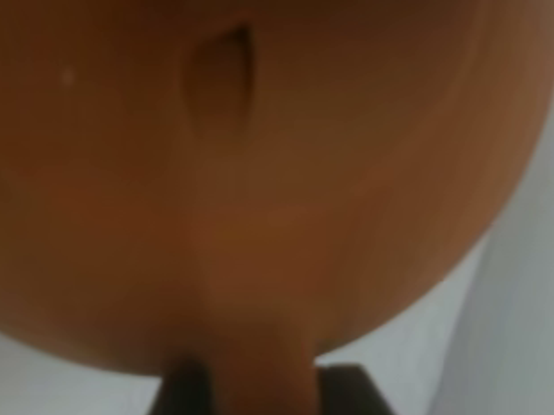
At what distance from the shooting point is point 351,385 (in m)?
0.112

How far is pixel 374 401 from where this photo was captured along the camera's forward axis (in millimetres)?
105

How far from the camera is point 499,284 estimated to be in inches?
19.40

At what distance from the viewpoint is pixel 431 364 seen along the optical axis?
454 mm

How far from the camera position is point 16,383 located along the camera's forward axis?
0.813ft

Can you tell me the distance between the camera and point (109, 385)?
0.909 ft

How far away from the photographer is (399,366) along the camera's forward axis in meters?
0.427

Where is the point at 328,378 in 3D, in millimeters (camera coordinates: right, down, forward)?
(5, 17, 113)

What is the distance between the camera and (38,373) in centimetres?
25.2

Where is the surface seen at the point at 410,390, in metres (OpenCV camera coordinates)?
(0.053, 0.073, 0.444)

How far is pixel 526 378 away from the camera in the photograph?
0.502 meters
